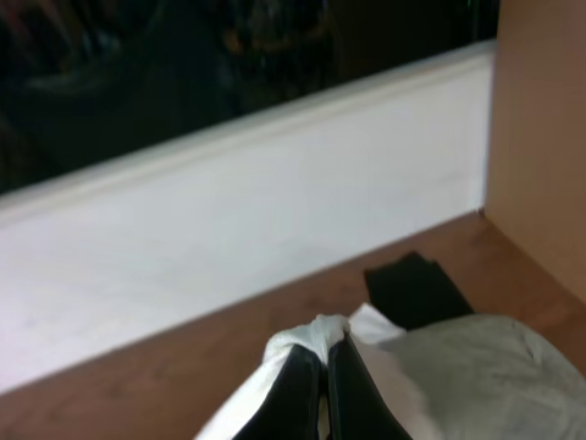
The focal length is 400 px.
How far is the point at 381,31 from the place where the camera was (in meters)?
0.704

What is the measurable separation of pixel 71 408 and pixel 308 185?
2.056 feet

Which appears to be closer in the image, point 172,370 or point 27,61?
point 27,61

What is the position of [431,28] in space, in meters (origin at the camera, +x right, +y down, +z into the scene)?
(0.263, -0.362, 0.725)

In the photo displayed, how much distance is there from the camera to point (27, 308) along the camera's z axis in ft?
2.539

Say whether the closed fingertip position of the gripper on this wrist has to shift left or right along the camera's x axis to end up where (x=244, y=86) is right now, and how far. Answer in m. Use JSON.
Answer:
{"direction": "left", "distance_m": 0.090}

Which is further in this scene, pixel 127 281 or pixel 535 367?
pixel 127 281

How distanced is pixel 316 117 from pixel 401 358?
17.16 inches

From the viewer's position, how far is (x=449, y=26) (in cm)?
73.1

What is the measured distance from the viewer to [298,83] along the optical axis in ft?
2.364

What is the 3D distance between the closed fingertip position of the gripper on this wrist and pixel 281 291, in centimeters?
81.2

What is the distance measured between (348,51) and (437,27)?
0.185 meters

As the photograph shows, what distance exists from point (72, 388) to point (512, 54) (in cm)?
105.5

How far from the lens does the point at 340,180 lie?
2.599 ft

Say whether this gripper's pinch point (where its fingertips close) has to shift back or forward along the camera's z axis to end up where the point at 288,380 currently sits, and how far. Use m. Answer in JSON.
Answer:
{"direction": "back", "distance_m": 0.024}

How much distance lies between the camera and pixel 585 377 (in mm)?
589

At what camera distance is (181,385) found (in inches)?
30.43

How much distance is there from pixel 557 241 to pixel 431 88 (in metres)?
0.373

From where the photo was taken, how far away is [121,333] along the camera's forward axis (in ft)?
2.836

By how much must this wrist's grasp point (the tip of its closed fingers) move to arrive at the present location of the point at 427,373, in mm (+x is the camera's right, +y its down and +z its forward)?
(203, 204, 506)

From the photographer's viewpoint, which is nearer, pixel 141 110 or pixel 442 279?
pixel 141 110

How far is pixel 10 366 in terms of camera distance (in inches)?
32.99

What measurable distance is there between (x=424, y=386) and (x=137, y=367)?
0.571 meters

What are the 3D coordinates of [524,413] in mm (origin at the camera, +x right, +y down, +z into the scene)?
(316, 264, 513)

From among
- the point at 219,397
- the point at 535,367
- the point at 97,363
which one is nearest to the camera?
the point at 535,367

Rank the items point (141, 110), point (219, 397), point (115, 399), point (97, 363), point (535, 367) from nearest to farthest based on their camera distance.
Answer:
point (535, 367) → point (141, 110) → point (219, 397) → point (115, 399) → point (97, 363)

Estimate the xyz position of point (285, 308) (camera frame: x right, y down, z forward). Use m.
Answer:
(-0.015, 0.189, 0.855)
